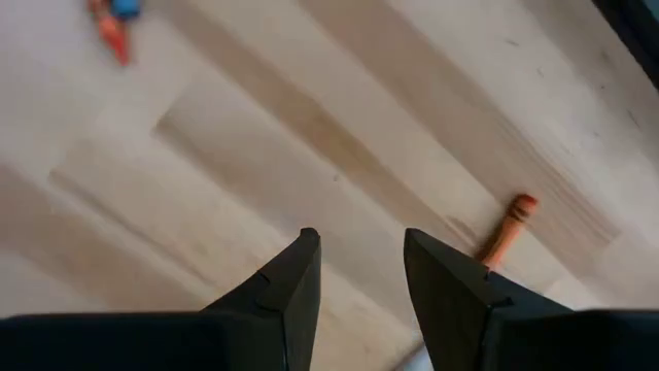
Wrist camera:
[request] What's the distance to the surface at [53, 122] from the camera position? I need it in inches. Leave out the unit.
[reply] 5.8
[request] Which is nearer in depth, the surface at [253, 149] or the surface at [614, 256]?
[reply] surface at [253, 149]
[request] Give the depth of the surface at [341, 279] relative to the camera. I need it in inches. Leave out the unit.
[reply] 7.2
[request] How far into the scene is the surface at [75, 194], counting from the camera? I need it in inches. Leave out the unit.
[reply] 6.2
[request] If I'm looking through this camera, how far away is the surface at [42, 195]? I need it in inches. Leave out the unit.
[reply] 6.1
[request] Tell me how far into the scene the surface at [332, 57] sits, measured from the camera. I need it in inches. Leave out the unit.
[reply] 6.0
